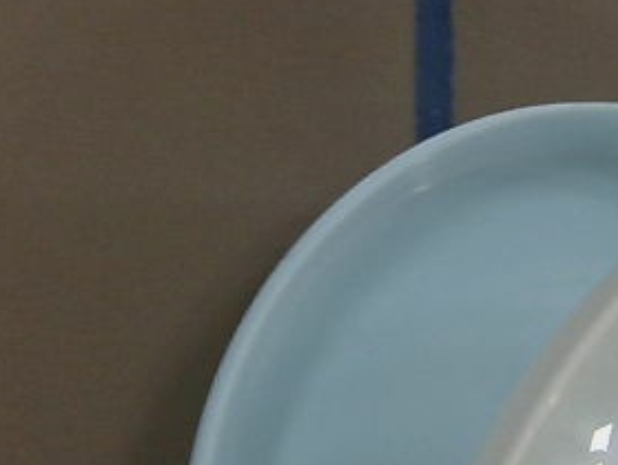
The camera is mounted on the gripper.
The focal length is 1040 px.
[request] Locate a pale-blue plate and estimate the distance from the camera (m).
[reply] (366, 424), 0.23 m
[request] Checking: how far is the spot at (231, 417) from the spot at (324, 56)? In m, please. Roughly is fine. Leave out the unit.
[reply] 0.08
